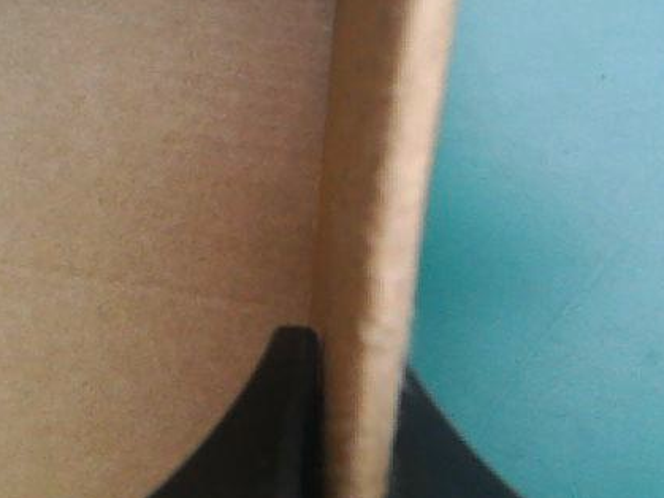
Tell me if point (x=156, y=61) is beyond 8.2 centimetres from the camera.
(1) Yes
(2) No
1
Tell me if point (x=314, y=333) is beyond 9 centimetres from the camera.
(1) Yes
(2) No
1
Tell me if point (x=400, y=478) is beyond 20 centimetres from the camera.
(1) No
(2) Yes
1
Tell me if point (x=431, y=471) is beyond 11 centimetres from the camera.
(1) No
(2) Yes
1
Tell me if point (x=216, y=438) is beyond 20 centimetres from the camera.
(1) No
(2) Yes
1
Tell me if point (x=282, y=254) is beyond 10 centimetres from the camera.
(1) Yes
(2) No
1
